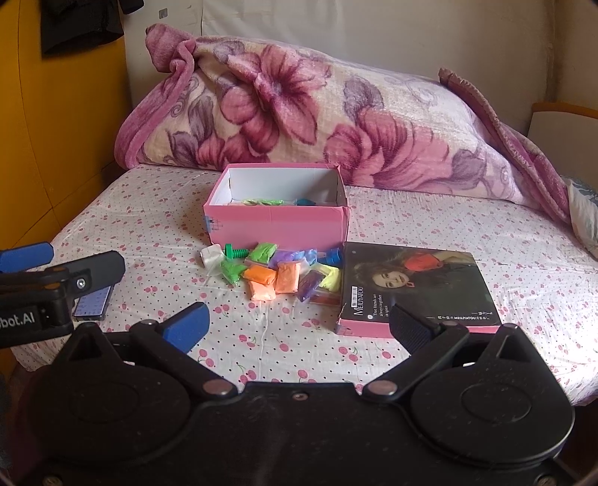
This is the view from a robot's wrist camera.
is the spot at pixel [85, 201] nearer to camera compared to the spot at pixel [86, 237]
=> Nope.
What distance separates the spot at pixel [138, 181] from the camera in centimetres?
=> Close to 81.7 cm.
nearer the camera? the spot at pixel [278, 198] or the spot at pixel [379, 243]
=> The spot at pixel [379, 243] is closer.
